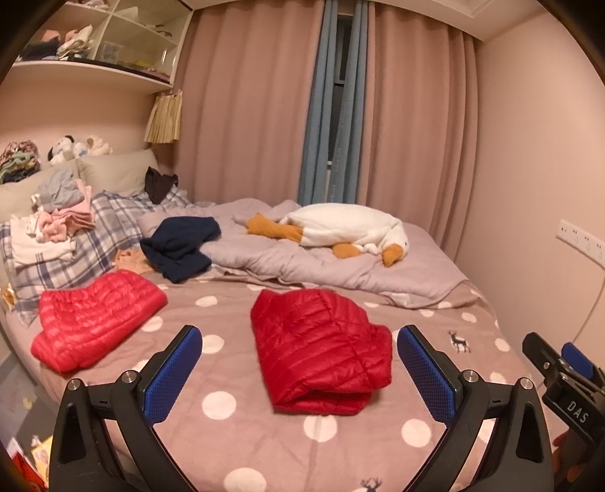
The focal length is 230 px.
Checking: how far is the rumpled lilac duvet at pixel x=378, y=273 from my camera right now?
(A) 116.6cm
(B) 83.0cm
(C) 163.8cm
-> (B) 83.0cm
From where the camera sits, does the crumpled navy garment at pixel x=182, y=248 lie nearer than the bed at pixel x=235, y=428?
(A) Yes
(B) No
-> (B) No
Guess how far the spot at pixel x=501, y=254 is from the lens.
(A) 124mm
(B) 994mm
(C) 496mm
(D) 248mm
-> (B) 994mm
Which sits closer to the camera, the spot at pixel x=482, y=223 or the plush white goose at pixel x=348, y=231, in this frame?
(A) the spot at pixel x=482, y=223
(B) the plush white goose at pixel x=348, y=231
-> (B) the plush white goose at pixel x=348, y=231
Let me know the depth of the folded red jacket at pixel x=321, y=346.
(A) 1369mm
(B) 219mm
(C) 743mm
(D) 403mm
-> (D) 403mm
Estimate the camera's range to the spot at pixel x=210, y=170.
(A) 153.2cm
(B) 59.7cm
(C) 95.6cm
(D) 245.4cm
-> (A) 153.2cm
